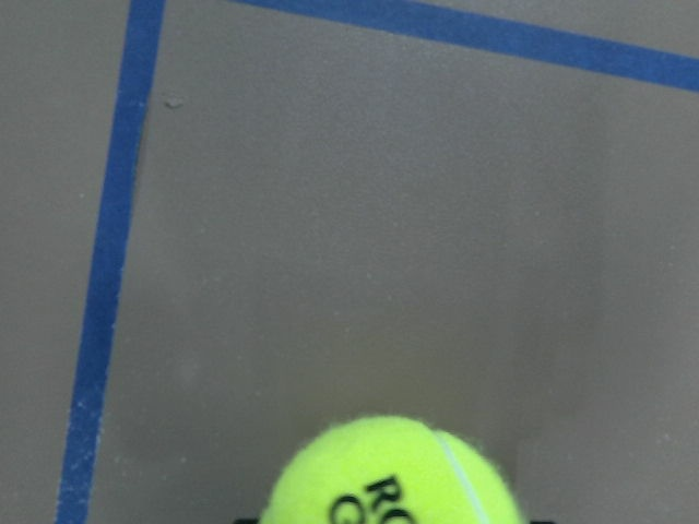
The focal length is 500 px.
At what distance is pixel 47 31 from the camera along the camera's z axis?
0.489 feet

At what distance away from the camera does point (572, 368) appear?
0.164m

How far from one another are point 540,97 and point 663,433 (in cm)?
11.8

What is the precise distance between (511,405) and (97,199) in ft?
0.479

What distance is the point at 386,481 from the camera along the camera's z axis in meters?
0.106

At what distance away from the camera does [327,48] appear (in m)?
0.152

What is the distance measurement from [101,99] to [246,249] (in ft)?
0.204

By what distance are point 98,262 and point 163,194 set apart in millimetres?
29

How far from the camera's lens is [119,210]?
154 millimetres

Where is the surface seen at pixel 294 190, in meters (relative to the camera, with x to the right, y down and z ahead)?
(-0.017, -0.022, 0.156)

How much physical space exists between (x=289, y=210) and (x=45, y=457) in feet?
0.366

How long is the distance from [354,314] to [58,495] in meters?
0.112

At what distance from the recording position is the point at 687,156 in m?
0.160

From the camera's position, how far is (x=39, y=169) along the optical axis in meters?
0.152

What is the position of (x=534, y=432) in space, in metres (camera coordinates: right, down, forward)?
(0.061, 0.057, 0.166)

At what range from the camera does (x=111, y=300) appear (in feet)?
0.513

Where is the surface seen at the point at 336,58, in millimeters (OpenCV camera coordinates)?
(-4, -61, 153)

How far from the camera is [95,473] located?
0.161 metres
